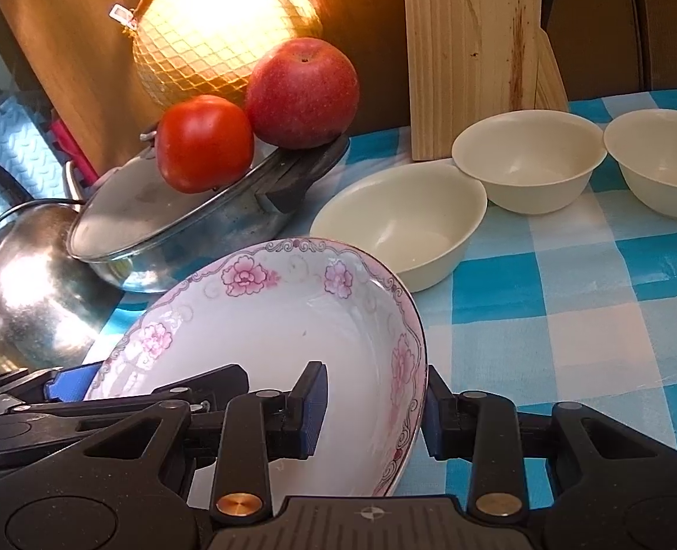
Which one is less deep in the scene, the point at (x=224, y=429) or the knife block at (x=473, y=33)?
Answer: The point at (x=224, y=429) is the nearer one.
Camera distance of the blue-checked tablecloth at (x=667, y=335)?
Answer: The depth is 18.5 centimetres.
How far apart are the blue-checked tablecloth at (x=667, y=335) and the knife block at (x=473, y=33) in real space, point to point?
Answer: About 26.3 centimetres apart.
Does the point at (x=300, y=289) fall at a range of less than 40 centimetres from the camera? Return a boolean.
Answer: True
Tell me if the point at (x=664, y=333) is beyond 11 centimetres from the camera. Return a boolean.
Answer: True
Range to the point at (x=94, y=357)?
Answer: 35.6 centimetres from the camera.
